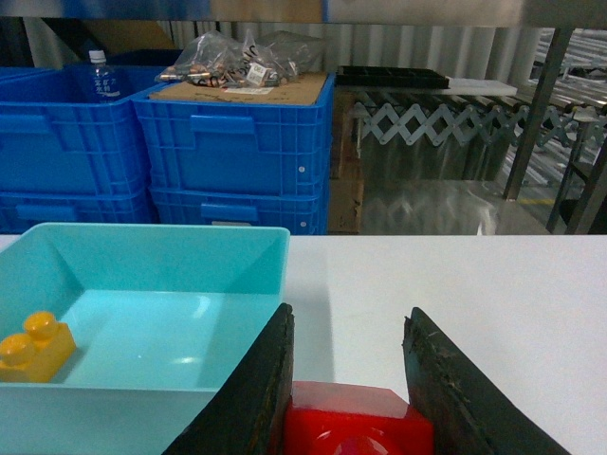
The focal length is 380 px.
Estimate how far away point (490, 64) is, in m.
2.023
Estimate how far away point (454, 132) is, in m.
1.537
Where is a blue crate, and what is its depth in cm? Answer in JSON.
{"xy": [211, 147], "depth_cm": 64.9}
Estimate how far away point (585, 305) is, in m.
0.516
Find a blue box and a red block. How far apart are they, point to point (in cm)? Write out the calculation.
Blue box: pixel (22, 210), depth ≈ 67.1 cm
Red block: pixel (332, 419), depth ≈ 7.3 cm
Difference across the image ≈ 51.6 cm
Depth difference = 67.1 - 7.3 = 59.8 cm
Straight-line distance = sqrt(difference across the image^2 + depth difference^2) = sqrt(51.6^2 + 59.8^2) = 79.0 cm
